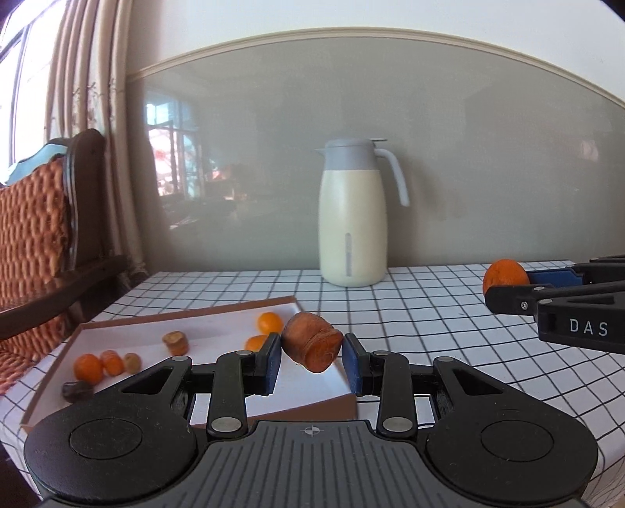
(1) Estimate the stubby carrot chunk near 313,344's real width, not how big it looks in the image. Use centimetres. Digits only.
Solution: 3.2
(2) How far does the camera sit from the stubby carrot chunk near 313,344, in centimetres? Digits only.
Solution: 14.0
